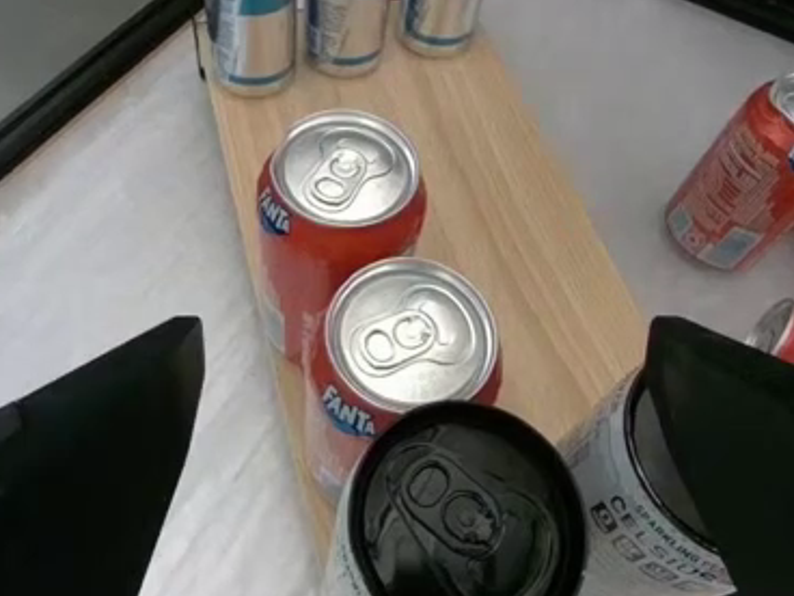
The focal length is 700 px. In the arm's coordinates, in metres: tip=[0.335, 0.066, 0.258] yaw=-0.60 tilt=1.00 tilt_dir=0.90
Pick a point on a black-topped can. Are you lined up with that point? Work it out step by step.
Black-topped can: at (458, 517)
Going straight down, the gripper lands at: (373, 471)
Error right in the image ≈ 0.018 m
Error up in the image ≈ -0.009 m
Image right, in the arm's axes = (cos(yaw), sin(yaw)) = (cos(-0.60), sin(-0.60)) = (0.825, -0.565)
Image up, in the arm's axes = (-sin(yaw), cos(yaw)) = (0.565, 0.825)
Move = error right * image right + error up * image up = 0.018 * (0.825, -0.565) + (-0.009) * (0.565, 0.825) = (0.010, -0.018) m
Goal = tip + move = (0.335, 0.066) + (0.010, -0.018) = (0.345, 0.048) m
Length of the move = sqrt(0.010^2 + (-0.018)^2) = 0.021 m
Lined up (within 0.02 m)? 0.021 >= 0.02, so no
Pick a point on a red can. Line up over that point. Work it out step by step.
Red can: at (788, 150)
Going straight down, the gripper lands at: (373, 471)
Error right in the image ≈ 0.228 m
Error up in the image ≈ 0.195 m
Image right, in the arm's axes = (cos(yaw), sin(yaw)) = (cos(-0.60), sin(-0.60)) = (0.825, -0.565)
Image up, in the arm's axes = (-sin(yaw), cos(yaw)) = (0.565, 0.825)
Move = error right * image right + error up * image up = 0.228 * (0.825, -0.565) + 0.195 * (0.565, 0.825) = (0.298, 0.032) m
Goal = tip + move = (0.335, 0.066) + (0.298, 0.032) = (0.633, 0.098) m
Length of the move = sqrt(0.298^2 + 0.032^2) = 0.300 m
Lined up to begin with (within 0.02 m)? 0.300 >= 0.02, so no
